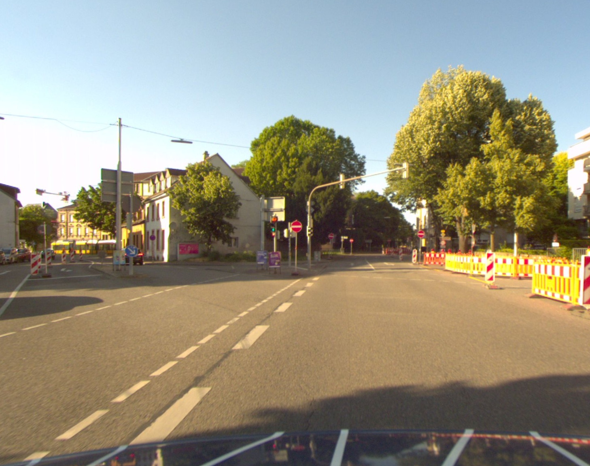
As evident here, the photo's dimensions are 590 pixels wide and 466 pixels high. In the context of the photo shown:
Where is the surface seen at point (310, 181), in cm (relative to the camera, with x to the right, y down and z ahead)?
(218, -599, 4329)

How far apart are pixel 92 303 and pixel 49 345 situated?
17.2 feet

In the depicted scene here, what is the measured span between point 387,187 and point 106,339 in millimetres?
44213

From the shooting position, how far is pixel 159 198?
43.2 metres

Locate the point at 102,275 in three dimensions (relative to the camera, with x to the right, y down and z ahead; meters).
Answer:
(-10.70, 2.48, 22.69)

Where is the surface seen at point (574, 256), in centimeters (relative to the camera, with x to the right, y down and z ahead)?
(2070, 172, 2453)

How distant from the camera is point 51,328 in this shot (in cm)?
851

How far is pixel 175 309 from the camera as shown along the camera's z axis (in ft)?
33.7

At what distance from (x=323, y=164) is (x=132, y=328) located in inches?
1849

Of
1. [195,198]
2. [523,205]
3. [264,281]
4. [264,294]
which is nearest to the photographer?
[264,294]

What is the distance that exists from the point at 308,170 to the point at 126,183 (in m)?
25.5

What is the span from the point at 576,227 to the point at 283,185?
35740mm

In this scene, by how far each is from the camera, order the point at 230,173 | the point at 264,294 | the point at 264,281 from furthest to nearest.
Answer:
the point at 230,173
the point at 264,281
the point at 264,294

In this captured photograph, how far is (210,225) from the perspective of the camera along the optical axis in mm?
37640

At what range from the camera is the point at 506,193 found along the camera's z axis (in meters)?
24.5

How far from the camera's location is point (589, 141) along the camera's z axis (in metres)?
39.7

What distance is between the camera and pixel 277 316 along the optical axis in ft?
28.4

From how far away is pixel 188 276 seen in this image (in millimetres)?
21494

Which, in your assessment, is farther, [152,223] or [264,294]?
[152,223]

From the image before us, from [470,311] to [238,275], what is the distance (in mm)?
15537

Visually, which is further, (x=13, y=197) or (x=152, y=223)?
(x=13, y=197)

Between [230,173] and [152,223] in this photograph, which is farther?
[152,223]

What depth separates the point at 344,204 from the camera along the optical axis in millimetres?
42534
